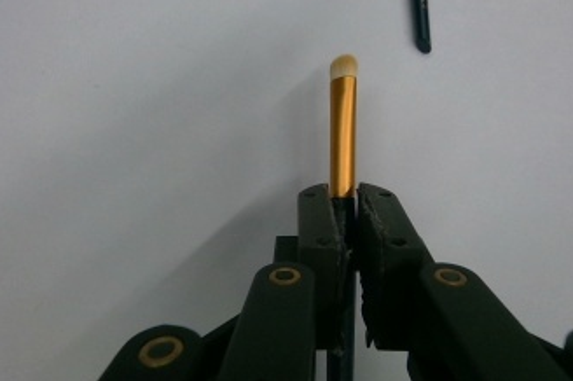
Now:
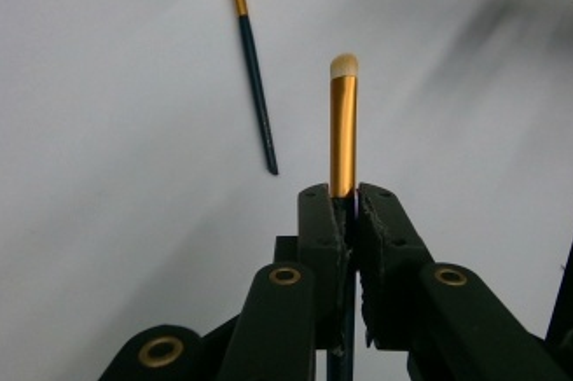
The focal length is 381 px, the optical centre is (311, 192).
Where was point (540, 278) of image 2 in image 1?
out of view
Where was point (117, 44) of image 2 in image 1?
out of view
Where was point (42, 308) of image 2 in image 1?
[106, 188]
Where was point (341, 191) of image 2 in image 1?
moved
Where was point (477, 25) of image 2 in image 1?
out of view
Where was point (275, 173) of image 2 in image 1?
[427, 45]
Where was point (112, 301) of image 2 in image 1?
[192, 193]
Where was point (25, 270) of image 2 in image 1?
[86, 136]
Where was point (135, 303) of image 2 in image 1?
[221, 200]
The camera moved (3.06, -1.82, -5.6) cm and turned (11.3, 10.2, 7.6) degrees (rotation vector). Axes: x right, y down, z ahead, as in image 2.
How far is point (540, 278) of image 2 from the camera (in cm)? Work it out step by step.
In image 1: out of view, so can't triangulate
Depth ≈ 21.8 cm
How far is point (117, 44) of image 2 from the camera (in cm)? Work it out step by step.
In image 1: out of view, so can't triangulate
Depth ≈ 22.1 cm
